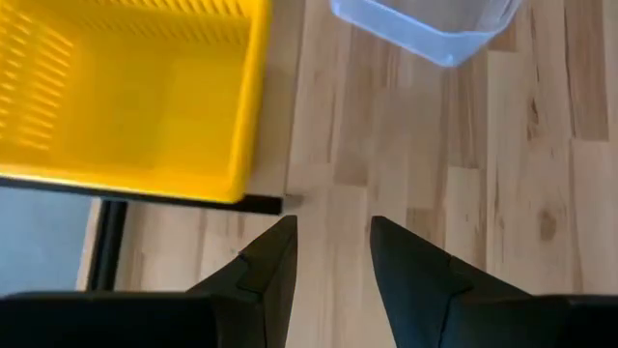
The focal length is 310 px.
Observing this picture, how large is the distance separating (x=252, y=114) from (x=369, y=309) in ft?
0.876

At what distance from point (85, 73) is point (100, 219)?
7.88 inches

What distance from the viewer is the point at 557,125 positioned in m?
0.355

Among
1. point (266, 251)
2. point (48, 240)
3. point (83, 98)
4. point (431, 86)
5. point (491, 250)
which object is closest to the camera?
point (266, 251)

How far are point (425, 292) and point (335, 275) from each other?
11.30 inches

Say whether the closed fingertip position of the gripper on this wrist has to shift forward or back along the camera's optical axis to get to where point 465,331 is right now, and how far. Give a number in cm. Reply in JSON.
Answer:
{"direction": "back", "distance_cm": 5.5}

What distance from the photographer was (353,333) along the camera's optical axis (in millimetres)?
334

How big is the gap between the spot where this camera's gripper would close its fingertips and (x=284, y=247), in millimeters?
35

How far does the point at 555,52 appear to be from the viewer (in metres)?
0.367

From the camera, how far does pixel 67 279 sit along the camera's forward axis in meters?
1.208

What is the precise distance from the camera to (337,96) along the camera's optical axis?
1.221ft

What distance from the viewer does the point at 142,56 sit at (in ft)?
0.702

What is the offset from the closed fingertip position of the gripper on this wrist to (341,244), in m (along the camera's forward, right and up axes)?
(0.238, 0.023, -0.056)

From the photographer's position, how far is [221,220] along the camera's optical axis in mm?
358

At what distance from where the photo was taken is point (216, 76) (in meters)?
0.212

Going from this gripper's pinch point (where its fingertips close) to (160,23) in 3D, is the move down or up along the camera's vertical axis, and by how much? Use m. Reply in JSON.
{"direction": "up", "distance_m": 0.120}

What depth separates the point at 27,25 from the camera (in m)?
0.186

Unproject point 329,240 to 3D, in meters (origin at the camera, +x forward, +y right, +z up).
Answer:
(0.349, 0.021, -0.071)

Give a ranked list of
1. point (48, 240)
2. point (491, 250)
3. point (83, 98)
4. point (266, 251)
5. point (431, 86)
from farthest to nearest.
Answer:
point (48, 240)
point (431, 86)
point (491, 250)
point (83, 98)
point (266, 251)

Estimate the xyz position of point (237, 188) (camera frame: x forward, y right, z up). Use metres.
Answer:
(0.148, -0.035, -0.006)

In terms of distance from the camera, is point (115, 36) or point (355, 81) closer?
point (115, 36)

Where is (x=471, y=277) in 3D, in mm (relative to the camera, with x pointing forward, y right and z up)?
(64, 33, -21)

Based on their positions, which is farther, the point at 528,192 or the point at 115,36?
the point at 528,192

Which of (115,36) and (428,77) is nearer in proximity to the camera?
(115,36)

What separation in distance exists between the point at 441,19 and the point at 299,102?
203mm

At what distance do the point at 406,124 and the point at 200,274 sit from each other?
11.43 inches

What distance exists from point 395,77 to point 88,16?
0.983 ft
